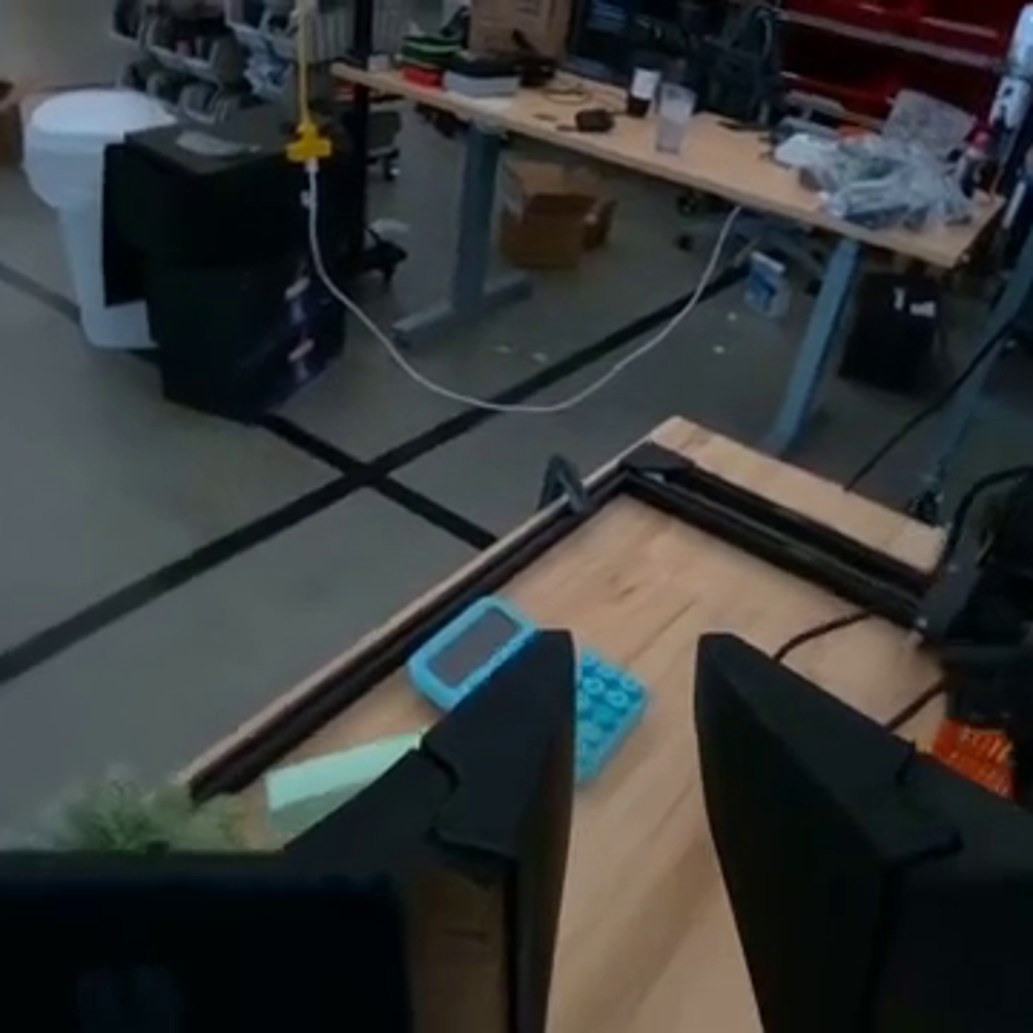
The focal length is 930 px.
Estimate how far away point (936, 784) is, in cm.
6.9
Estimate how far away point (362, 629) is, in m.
1.95
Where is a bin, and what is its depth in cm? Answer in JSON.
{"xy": [84, 119], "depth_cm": 241.7}
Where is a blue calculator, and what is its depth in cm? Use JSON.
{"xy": [480, 641], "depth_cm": 70.4}
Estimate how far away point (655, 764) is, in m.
0.66
